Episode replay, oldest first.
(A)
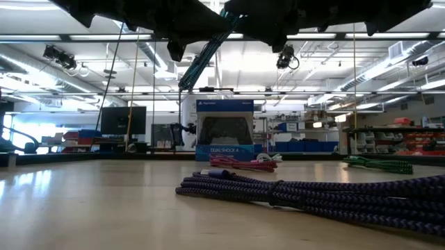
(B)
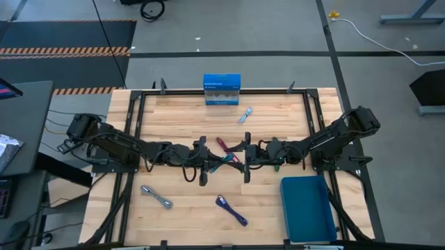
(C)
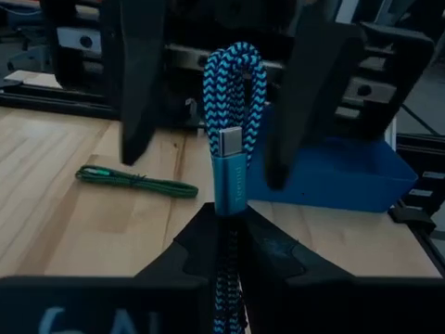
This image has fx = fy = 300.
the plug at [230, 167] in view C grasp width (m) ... 0.010
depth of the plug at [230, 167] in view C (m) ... 0.095
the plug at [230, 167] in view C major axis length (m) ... 0.028
